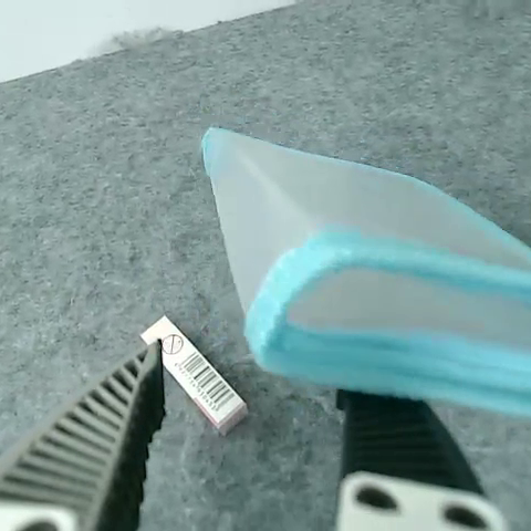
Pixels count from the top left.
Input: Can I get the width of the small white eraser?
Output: 0.7 inches
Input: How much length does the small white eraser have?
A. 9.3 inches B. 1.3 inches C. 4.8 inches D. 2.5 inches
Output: D.
